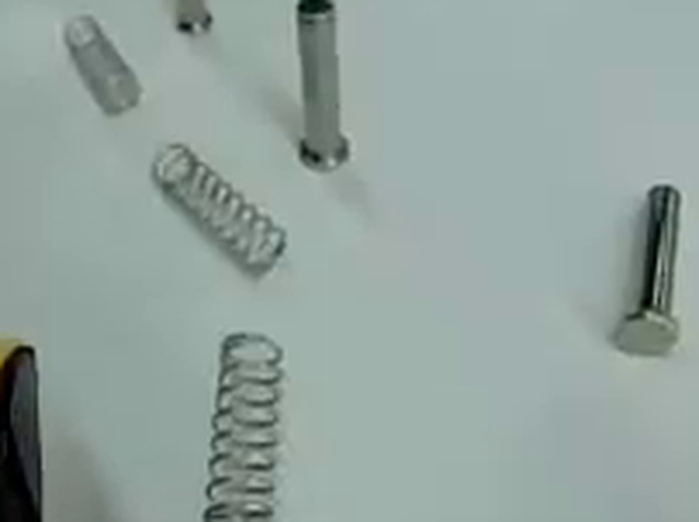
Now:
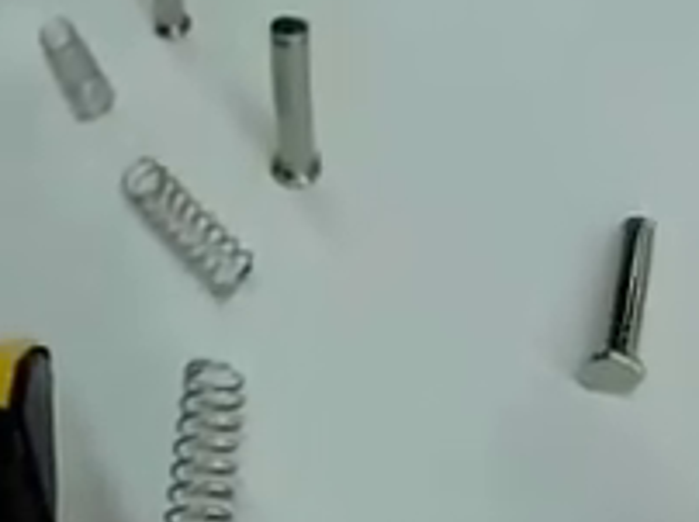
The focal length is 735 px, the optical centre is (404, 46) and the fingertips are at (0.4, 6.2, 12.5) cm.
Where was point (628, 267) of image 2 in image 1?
[657, 234]
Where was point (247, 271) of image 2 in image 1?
[281, 249]
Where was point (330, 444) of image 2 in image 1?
[369, 414]
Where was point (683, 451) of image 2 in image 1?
out of view
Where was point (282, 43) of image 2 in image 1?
[308, 23]
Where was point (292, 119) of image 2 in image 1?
[319, 102]
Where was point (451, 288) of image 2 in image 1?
[482, 260]
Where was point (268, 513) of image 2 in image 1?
[306, 487]
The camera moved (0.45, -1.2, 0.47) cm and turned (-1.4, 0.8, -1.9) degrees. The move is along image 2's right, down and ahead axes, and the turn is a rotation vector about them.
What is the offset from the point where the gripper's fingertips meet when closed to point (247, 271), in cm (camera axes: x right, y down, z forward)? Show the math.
In image 1: (281, 249)
Lens distortion: too large to triangulate
Estimated depth: about 20.3 cm
Right of the camera: about -4.6 cm
Down from the camera: about 6.5 cm
From the fingertips = (right, down, depth) - fingertips = (-4.6, 6.5, 20.3) - (0.4, 6.2, 12.5) = (-5.0, 0.3, 7.8) cm
Would closing now pinch that exact spot? no
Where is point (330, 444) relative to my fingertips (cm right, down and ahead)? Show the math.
In image 1: (369, 414)
Lens distortion: too large to triangulate
Estimated depth: about 16.1 cm
Right of the camera: about -1.8 cm
Down from the camera: about 9.8 cm
From the fingertips = (right, down, depth) - fingertips = (-1.8, 9.8, 16.1) - (0.4, 6.2, 12.5) = (-2.2, 3.6, 3.6) cm
Would closing now pinch that exact spot? no
